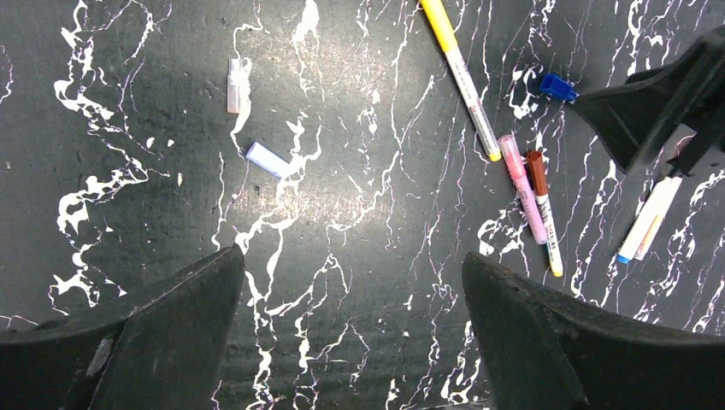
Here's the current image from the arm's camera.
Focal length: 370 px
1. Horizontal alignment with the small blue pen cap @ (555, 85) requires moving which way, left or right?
Looks like right.
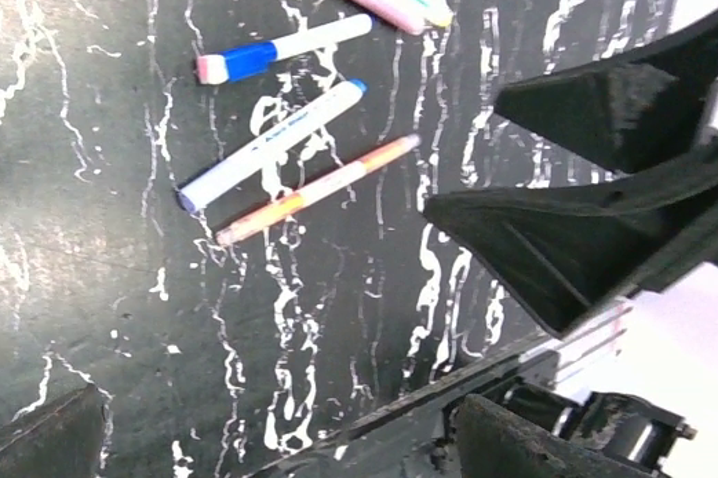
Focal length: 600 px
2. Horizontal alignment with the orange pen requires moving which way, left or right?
Looks like right.
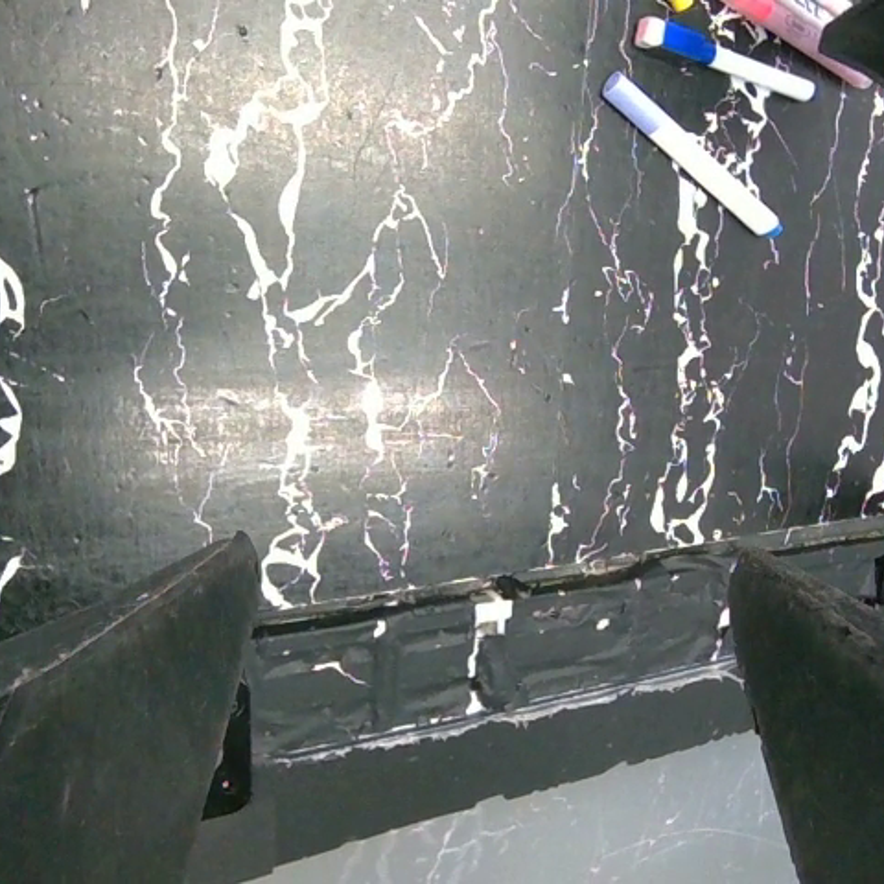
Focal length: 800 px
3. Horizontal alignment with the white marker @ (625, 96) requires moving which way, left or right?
Looks like right.
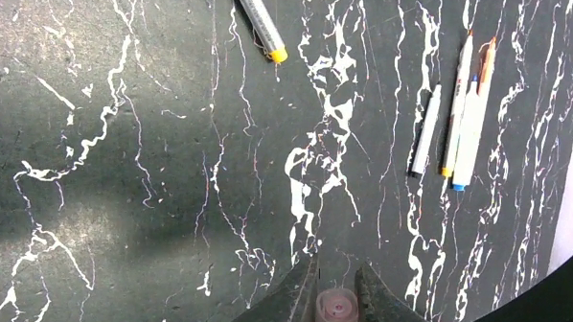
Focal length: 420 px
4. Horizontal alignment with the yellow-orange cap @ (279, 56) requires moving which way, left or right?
Looks like left.
